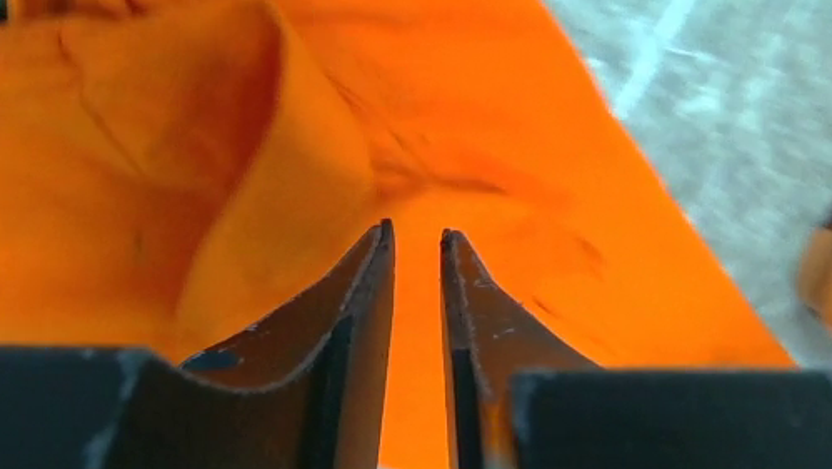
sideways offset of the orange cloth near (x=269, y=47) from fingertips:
left by 4 cm
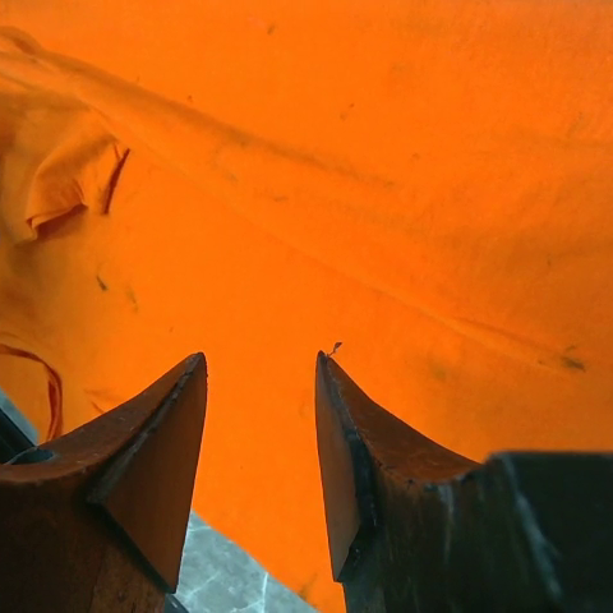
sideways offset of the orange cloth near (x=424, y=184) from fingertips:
right by 7 cm
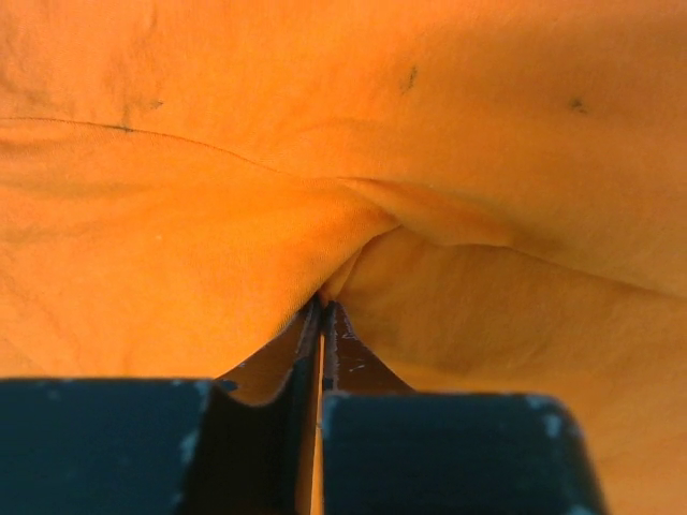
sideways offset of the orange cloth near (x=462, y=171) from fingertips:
right by 4 cm
